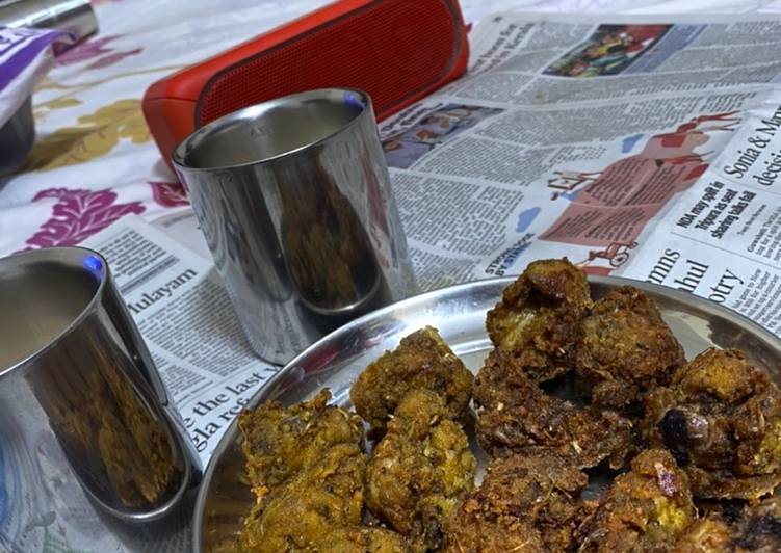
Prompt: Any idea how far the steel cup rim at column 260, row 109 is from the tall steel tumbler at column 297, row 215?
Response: 2.5 inches

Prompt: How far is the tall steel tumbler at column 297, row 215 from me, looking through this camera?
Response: 17.1 inches

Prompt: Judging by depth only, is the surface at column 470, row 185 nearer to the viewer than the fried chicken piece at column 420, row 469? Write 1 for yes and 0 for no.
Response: 0

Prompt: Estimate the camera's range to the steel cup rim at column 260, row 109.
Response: 18.9 inches

